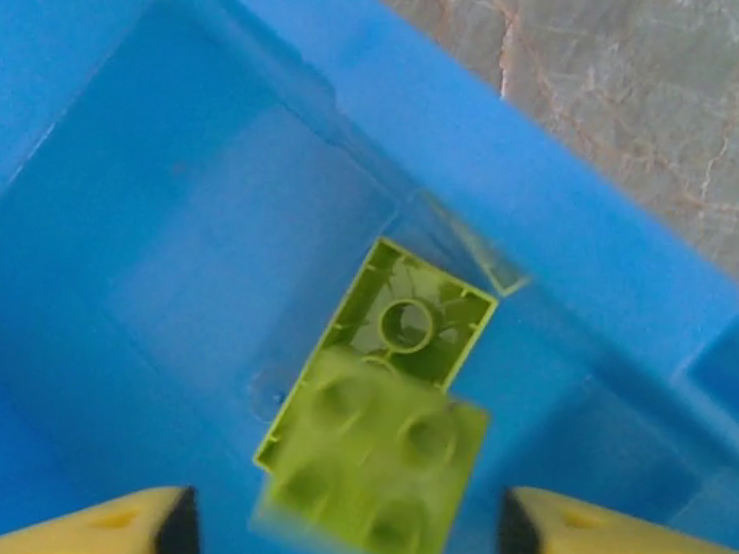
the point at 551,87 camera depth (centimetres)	16.8
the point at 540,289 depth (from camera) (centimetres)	6.1
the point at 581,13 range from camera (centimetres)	16.7
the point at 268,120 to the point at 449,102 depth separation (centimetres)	11.9
